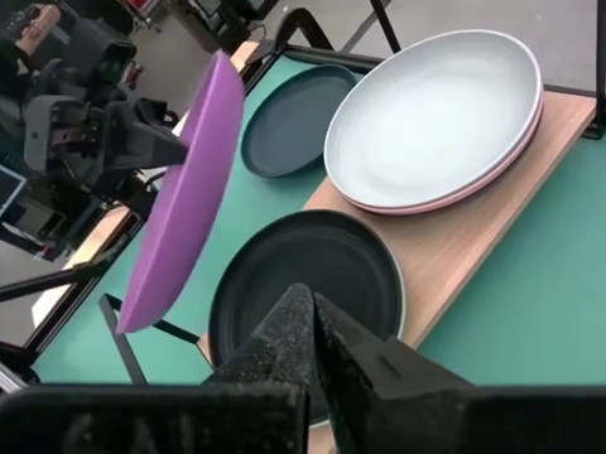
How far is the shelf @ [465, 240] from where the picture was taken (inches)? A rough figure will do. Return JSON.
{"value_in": 14}
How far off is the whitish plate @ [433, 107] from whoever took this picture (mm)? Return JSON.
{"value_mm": 410}
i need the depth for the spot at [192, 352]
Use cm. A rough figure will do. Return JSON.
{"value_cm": 51}
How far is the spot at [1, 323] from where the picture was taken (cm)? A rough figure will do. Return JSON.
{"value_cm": 239}
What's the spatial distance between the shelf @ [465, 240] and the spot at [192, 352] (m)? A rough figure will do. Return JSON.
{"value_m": 0.35}
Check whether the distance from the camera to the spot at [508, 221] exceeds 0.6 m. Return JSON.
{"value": false}
